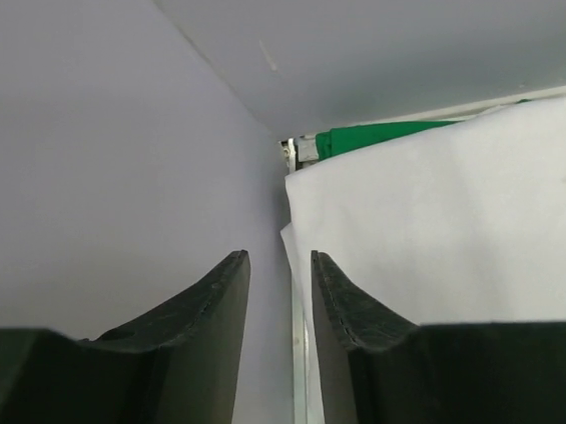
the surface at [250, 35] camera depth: 0.241 m
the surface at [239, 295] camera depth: 0.122 m
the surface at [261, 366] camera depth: 0.289 m
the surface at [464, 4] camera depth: 0.211 m
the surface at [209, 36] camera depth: 0.239 m
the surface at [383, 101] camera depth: 0.312 m
